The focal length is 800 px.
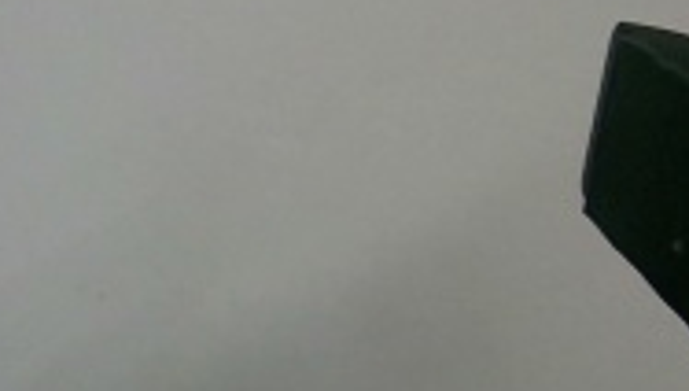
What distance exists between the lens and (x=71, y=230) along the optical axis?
192 millimetres

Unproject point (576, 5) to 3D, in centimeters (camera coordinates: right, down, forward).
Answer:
(6.9, -5.8, 24.9)

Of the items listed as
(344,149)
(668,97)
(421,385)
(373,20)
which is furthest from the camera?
(373,20)

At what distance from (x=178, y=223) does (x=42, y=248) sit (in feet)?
0.111

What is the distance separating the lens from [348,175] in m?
0.207

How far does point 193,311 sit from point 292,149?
2.05 inches

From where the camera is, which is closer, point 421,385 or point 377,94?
point 421,385

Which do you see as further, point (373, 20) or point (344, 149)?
point (373, 20)

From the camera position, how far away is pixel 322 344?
179 millimetres

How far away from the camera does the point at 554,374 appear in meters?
0.179

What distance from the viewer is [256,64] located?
0.229 metres

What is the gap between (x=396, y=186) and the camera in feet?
0.673

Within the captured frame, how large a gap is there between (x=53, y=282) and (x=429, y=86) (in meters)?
0.113

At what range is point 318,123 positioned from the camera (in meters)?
0.217

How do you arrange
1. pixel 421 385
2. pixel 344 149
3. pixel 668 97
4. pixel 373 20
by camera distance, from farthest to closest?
pixel 373 20
pixel 344 149
pixel 421 385
pixel 668 97

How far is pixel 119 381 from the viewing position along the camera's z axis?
17.1cm

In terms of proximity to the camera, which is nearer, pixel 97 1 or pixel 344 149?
pixel 344 149

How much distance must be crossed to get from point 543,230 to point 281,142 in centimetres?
6.8

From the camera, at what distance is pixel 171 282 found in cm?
18.6

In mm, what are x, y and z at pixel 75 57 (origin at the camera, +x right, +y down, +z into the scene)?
(-80, -41, 228)

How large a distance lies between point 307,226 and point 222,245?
0.069 ft

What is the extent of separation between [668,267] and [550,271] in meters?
0.095

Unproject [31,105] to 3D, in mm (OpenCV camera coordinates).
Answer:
(-89, -25, 216)
